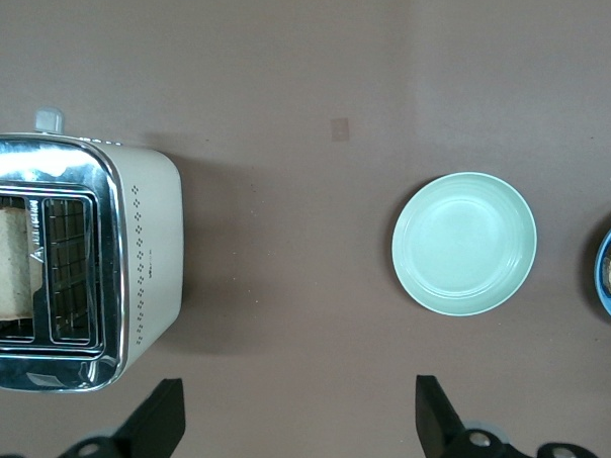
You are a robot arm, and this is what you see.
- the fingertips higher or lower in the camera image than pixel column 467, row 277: Lower.
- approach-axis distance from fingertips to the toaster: 8 inches.
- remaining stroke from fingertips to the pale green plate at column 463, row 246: 15 inches.
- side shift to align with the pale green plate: Right 8 inches.
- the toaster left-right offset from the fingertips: Left 8 inches.
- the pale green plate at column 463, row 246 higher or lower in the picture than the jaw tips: Higher.
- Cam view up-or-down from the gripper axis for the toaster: Up.
